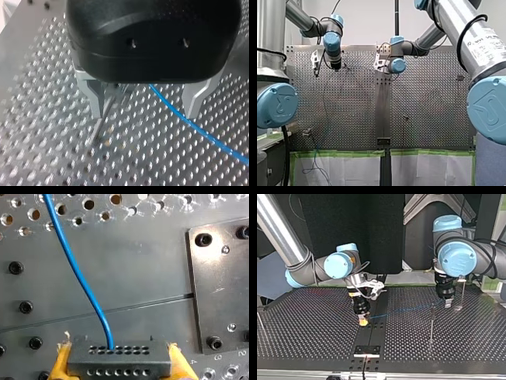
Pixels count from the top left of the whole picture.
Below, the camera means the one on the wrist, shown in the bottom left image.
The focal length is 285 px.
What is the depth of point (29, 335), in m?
0.229
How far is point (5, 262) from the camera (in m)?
0.215
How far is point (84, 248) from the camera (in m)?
0.214
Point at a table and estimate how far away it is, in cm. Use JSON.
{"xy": [140, 279], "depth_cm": 22.0}
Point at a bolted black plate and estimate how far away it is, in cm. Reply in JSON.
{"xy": [225, 283], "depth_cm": 21.8}
